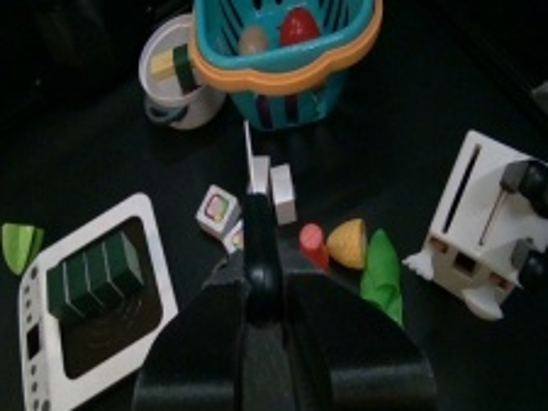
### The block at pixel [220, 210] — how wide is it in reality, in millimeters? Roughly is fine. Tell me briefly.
Just about 39 mm.

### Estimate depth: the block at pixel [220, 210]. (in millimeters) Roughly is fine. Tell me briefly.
About 420 mm from the camera.

